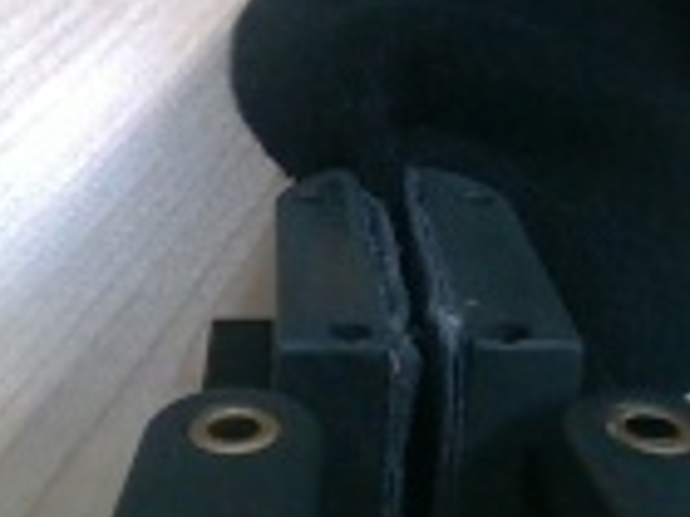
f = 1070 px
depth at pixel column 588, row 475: 0.07 meters
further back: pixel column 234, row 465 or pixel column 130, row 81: pixel column 130, row 81
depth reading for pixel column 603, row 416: 0.07 meters
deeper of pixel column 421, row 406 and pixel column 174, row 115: pixel column 174, row 115
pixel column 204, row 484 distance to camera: 0.07 meters
